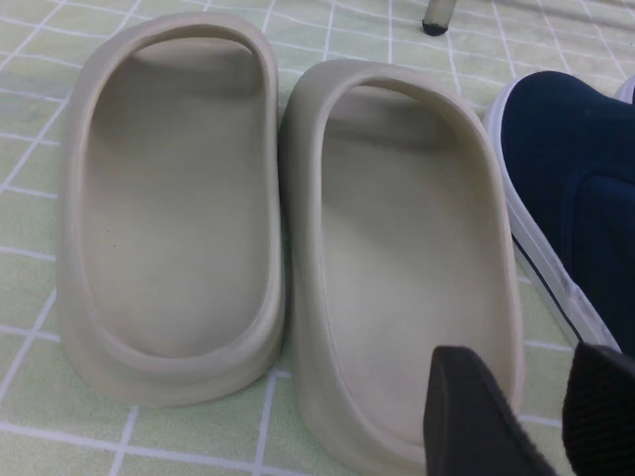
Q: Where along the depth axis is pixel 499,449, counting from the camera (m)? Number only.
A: 0.087
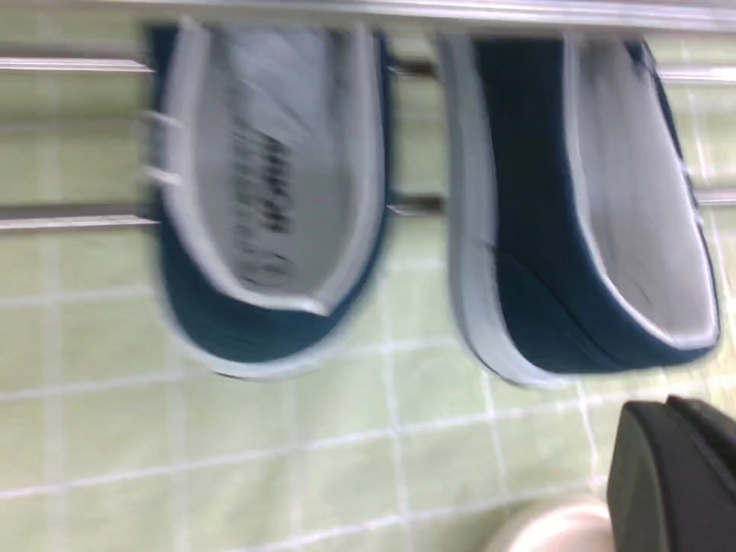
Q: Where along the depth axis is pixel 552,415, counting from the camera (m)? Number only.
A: 0.335
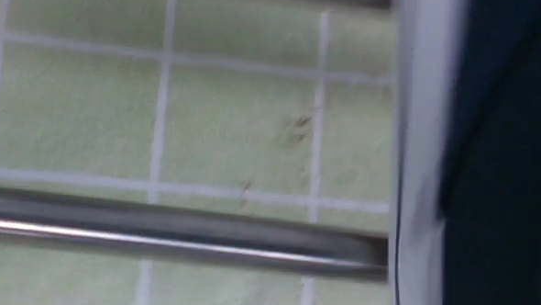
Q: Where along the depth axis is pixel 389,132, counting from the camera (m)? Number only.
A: 0.257
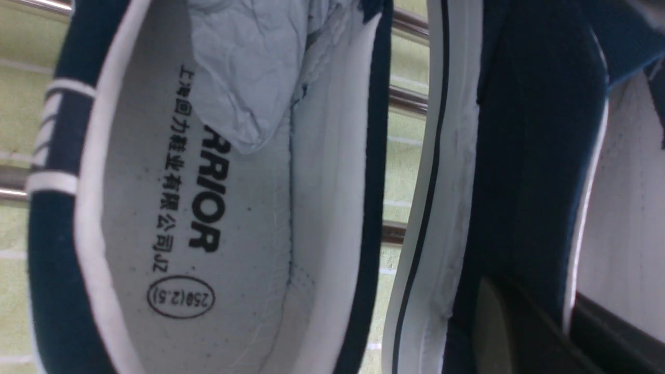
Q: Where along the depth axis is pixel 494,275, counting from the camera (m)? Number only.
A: 0.111
